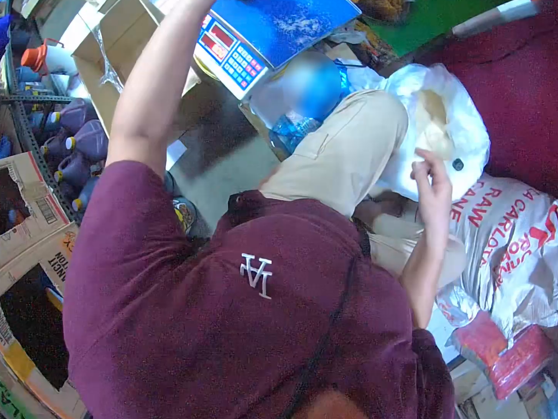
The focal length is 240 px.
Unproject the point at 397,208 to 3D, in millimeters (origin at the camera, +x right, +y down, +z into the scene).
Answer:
(400, -4, 726)

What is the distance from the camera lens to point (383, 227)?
0.683 metres

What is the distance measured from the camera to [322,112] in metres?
0.583

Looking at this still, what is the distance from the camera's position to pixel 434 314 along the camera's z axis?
1112mm

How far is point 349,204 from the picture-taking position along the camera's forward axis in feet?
1.500

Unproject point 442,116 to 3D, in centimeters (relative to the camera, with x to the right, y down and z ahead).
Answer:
(50.3, -29.4, 56.6)

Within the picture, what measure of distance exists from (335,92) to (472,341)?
5.118 feet

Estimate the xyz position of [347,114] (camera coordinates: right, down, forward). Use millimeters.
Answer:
(124, -173, 394)

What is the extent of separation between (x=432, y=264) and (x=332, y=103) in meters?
0.465

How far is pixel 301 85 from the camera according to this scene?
1.856 feet

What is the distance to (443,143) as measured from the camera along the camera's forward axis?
1.840 feet

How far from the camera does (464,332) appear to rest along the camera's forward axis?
3.221 ft

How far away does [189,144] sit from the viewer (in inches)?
32.41

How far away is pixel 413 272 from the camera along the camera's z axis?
34.6 cm
